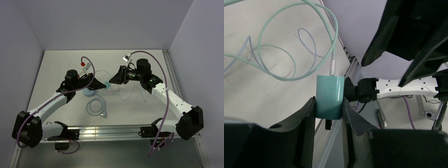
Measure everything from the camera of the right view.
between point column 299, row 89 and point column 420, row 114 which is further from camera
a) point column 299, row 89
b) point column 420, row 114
b
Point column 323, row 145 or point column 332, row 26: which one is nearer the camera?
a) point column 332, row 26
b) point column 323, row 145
b
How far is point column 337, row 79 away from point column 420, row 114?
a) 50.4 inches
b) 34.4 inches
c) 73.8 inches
b
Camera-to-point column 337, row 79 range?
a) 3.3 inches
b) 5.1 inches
b
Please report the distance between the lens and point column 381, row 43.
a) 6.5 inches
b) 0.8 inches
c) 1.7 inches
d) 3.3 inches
a
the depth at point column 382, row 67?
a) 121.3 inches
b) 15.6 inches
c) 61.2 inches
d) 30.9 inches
d
